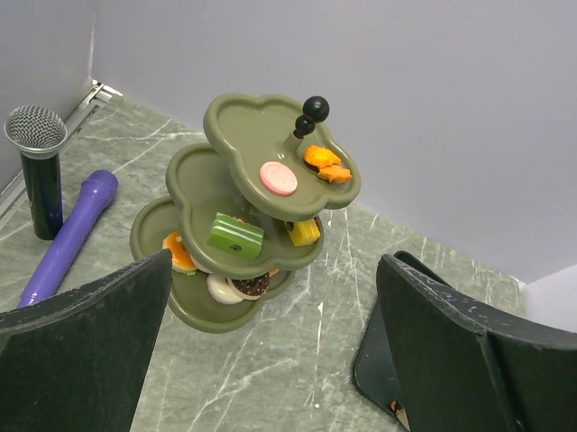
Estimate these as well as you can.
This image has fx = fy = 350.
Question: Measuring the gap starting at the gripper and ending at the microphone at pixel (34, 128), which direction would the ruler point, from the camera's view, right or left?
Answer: Left

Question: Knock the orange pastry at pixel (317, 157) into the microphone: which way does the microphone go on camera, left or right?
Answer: Left

